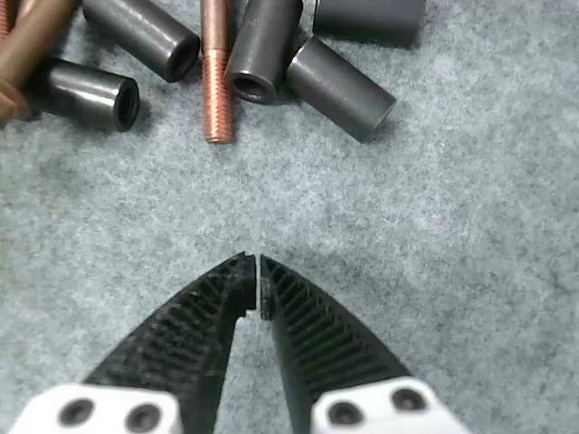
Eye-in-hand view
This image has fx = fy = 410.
Prompt: Find the distance between the spot at pixel 113,291 and the camera.
Response: 5.5 inches

Prompt: Does the spot at pixel 467,265 sit beyond the 10 inches mark from the camera? Reply YES or NO.
Response: NO

Prompt: Quick sanity check: the spot at pixel 566,405 more than 8 inches out from the camera? Reply YES or NO.
Response: NO

Prompt: Where along the depth axis is the spot at pixel 219,117, counting from the camera?
Response: 5.4 inches

Prompt: So how far is the spot at pixel 467,265 from the spot at pixel 29,142?
Response: 6.2 inches

Prompt: If I'm looking through this camera, how far away is the spot at pixel 29,142?
Response: 5.7 inches

Prompt: The spot at pixel 399,244 — depth?
Response: 5.5 inches

